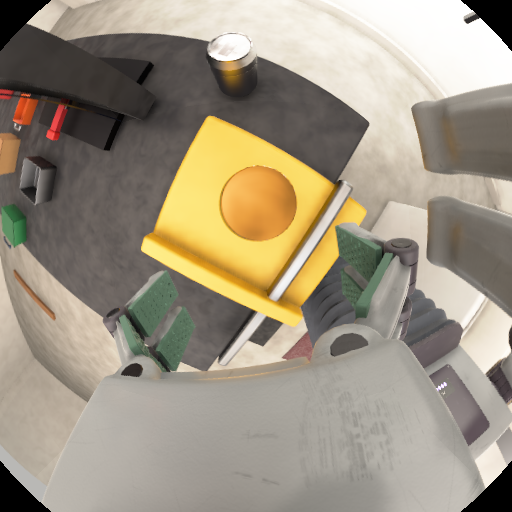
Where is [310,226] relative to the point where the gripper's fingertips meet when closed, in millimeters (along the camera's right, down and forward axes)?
(83, -63, 165)

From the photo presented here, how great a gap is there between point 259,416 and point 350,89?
159.0 cm

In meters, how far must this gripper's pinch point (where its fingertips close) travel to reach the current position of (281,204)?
0.079

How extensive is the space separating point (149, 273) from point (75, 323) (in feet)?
8.772

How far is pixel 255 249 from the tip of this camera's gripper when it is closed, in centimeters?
18.6

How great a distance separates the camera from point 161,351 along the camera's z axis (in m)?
0.095

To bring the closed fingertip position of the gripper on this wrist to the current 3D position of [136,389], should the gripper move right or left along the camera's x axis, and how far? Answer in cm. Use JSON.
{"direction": "left", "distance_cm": 2.9}

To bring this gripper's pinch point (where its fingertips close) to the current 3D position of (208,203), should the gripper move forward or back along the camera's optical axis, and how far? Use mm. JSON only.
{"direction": "forward", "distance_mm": 158}

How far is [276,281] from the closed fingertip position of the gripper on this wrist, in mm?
193

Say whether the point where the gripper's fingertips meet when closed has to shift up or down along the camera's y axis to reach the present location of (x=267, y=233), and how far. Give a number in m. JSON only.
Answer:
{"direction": "up", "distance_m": 0.038}

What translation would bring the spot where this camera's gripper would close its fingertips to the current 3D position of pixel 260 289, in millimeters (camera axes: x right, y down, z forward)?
(7, 39, 203)

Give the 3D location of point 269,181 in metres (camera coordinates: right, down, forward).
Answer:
(0.012, -0.065, 0.164)

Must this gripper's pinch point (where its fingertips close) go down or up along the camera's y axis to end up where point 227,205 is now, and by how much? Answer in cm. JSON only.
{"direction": "up", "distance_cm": 6.2}

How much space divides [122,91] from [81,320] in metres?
2.707

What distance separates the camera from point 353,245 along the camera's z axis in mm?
91

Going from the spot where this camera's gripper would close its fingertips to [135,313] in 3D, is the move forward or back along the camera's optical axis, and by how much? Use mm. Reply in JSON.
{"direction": "back", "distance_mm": 43}

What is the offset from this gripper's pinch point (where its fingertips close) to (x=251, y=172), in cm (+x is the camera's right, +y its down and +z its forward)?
(-0.4, -9.1, 3.3)

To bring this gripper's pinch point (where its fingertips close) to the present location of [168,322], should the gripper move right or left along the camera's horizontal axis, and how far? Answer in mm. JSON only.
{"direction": "left", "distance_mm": 59}

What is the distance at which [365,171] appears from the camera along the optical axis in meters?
1.114

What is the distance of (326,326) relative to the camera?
424 mm
